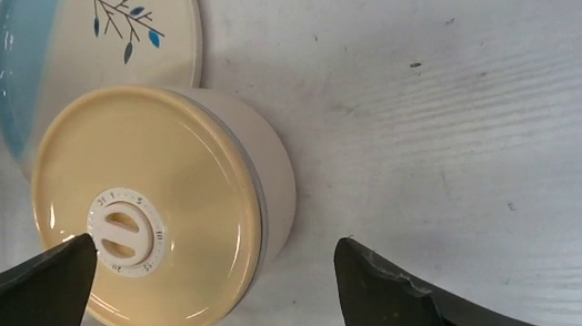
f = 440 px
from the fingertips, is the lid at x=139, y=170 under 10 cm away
Yes.
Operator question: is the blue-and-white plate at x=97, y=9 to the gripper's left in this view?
Yes.
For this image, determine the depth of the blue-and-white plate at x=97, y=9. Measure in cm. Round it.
29
